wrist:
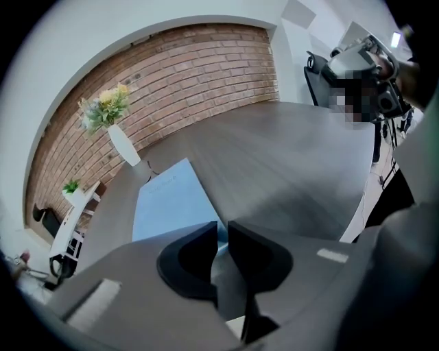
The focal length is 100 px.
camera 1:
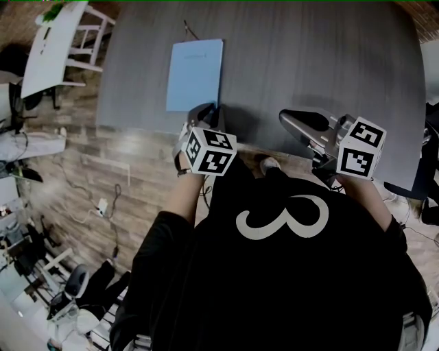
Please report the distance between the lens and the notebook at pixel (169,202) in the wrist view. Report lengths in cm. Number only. 15.1
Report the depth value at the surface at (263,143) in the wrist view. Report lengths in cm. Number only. 24.0
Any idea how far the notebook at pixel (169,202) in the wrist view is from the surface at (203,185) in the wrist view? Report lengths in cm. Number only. 6.7
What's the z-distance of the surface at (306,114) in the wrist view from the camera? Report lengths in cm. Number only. 33.3
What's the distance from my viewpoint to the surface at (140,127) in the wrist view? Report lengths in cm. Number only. 53.8
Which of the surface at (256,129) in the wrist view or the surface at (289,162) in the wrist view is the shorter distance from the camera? surface at (289,162) in the wrist view
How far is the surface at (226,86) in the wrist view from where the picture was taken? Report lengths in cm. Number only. 60.1
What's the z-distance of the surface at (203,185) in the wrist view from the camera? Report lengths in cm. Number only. 18.8
